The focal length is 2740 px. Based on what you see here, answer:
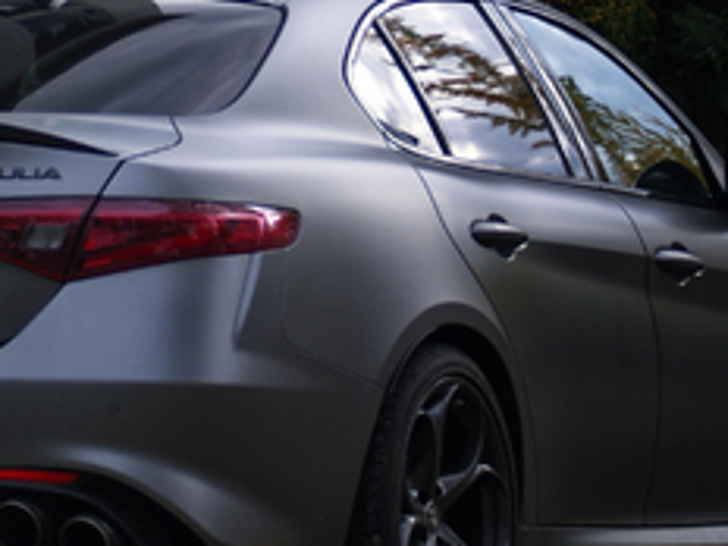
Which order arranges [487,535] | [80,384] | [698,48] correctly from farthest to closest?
[698,48]
[487,535]
[80,384]

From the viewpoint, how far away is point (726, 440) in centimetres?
700

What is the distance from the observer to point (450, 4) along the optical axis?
659 centimetres

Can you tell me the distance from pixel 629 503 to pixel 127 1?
67.6 inches

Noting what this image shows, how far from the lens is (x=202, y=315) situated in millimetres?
5104

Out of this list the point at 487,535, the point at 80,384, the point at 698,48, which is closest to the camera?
the point at 80,384

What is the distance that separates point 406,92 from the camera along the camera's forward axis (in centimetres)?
610

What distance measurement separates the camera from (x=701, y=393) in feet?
22.6

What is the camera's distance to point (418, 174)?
583 centimetres

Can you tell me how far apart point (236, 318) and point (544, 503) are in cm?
127

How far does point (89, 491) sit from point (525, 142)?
184 cm

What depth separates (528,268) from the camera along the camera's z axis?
241 inches

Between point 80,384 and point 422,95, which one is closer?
point 80,384

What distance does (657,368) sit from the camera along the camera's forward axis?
665cm

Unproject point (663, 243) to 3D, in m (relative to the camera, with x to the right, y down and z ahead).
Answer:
(0.74, -0.07, 6.81)

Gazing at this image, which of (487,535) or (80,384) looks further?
(487,535)

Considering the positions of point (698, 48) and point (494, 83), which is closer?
point (494, 83)

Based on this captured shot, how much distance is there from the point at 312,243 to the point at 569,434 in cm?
115

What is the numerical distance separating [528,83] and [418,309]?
4.06ft

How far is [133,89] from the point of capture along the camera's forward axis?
5.51m

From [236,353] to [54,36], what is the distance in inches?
38.0

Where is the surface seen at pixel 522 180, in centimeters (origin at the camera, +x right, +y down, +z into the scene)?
(36, -21, 631)

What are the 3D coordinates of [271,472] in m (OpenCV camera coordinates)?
(-0.18, 0.38, 5.23)
